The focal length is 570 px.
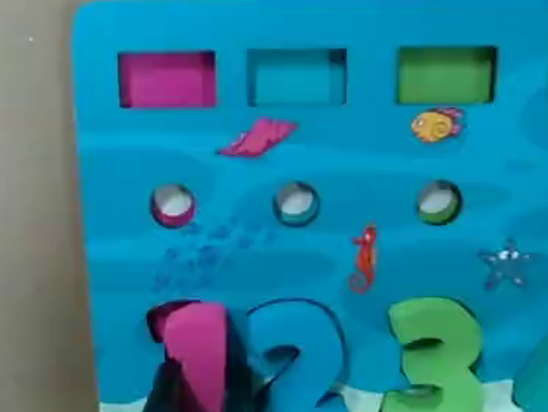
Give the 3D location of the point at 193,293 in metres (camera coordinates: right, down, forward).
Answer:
(-0.022, 0.023, 0.152)

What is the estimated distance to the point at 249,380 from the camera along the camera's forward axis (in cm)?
13.8

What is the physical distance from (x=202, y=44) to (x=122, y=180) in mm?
40

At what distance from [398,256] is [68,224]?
3.55 inches

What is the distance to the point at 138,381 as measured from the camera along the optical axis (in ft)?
0.52

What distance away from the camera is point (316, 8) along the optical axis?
138 millimetres

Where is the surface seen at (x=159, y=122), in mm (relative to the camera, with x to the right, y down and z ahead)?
(-29, -21, 143)

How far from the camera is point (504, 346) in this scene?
0.16 m

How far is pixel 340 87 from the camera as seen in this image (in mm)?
144

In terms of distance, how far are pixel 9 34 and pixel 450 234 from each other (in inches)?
4.95

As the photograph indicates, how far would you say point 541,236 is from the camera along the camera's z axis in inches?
5.97

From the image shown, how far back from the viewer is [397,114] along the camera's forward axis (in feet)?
0.47

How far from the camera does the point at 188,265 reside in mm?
150

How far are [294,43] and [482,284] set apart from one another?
0.261 ft

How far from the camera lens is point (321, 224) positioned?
149 millimetres

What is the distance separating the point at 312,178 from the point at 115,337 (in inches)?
2.72

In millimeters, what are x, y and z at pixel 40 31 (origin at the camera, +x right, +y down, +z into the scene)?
(-61, -45, 144)

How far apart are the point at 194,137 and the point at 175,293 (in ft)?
0.14
